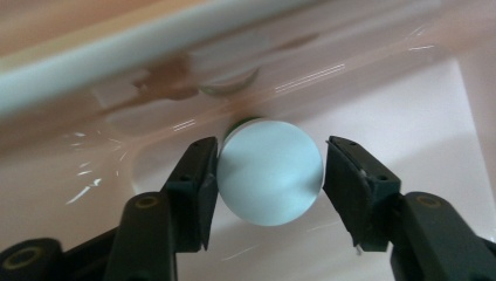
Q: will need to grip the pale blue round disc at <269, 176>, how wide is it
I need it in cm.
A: 3.8 centimeters.
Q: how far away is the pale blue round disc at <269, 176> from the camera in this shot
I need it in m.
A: 0.091 meters.
